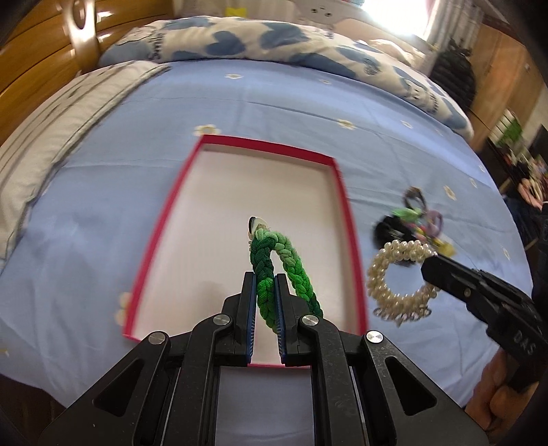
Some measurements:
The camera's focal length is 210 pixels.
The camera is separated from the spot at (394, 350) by 5.7 cm.
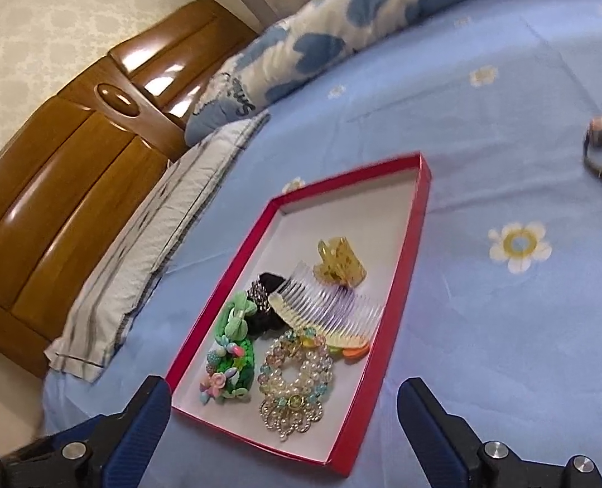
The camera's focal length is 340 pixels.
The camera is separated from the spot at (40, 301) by 73.6 cm.
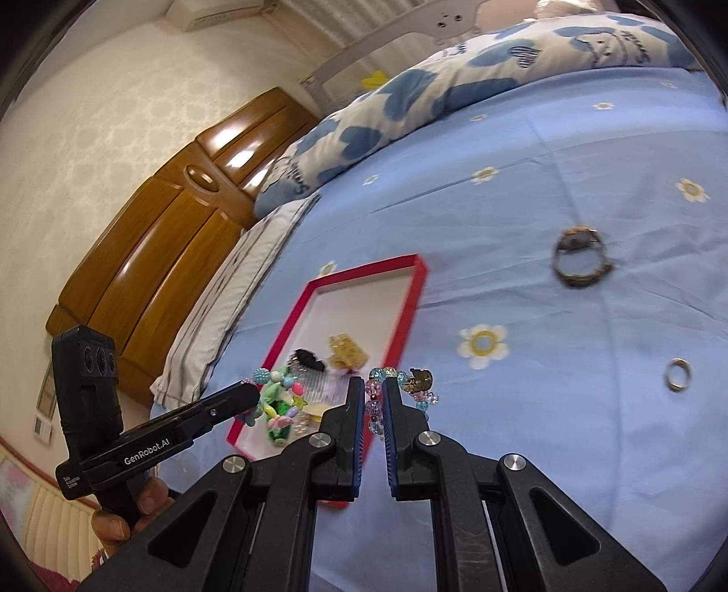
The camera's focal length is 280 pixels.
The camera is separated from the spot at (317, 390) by 29.7 cm.
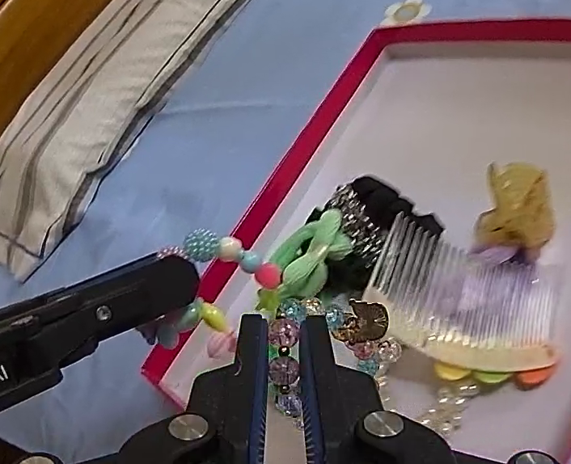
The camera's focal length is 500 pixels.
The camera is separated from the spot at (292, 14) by 48.8 cm.
